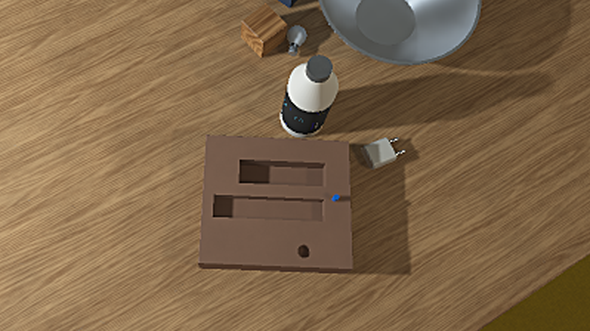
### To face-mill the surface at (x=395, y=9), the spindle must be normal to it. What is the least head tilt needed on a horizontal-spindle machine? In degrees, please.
90°

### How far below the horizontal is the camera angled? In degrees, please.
71°

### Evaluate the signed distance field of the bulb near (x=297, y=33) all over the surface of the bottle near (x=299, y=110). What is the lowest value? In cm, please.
6.0 cm

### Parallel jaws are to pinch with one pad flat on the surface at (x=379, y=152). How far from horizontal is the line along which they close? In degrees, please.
89°

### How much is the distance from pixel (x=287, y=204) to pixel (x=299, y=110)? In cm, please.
12.2 cm

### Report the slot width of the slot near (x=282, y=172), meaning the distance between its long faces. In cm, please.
3.1 cm

